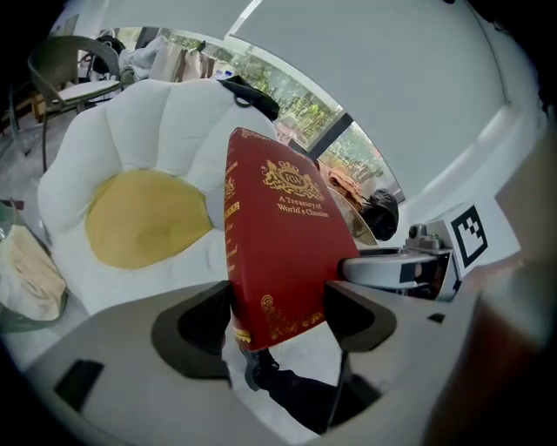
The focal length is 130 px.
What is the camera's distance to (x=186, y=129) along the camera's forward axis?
34.0 centimetres

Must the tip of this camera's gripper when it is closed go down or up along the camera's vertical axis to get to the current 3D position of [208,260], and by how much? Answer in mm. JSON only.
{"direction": "down", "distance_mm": 61}

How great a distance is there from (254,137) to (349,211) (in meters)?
0.730

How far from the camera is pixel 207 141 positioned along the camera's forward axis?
14.78 inches

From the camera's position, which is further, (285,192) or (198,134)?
(198,134)

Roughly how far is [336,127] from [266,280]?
921mm

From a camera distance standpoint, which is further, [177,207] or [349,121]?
[349,121]

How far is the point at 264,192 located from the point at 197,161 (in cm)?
44.2

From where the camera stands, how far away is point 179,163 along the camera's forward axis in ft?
1.282

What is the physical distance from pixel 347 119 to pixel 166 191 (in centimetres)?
97.6

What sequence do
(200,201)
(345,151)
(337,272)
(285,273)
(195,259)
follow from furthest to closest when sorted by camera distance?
(345,151), (200,201), (195,259), (337,272), (285,273)

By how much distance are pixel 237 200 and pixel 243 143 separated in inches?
3.04

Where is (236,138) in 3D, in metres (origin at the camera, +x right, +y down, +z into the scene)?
(-0.050, -0.094, 0.135)

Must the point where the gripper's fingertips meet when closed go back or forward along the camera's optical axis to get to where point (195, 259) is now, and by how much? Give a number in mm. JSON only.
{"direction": "forward", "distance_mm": 213}

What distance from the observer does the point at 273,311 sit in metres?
0.077

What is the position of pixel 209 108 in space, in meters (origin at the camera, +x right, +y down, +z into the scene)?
(-0.235, -0.374, 0.331)

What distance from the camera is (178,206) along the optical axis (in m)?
0.363

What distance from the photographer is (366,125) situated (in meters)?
0.597

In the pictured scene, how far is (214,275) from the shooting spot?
12.84 inches

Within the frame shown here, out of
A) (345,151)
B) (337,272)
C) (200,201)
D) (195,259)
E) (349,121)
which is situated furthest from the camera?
(345,151)

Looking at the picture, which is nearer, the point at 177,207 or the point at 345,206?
the point at 177,207

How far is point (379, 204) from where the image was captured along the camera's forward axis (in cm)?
79.6

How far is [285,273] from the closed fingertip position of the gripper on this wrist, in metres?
0.022

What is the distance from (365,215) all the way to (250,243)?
43.03 inches

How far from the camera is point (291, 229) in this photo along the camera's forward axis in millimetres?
110

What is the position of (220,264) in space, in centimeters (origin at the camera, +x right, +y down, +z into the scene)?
(-17.1, 12.9, 35.3)

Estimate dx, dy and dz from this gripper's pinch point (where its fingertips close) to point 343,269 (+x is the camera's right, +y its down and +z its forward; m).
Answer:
(0.057, -0.002, 0.013)
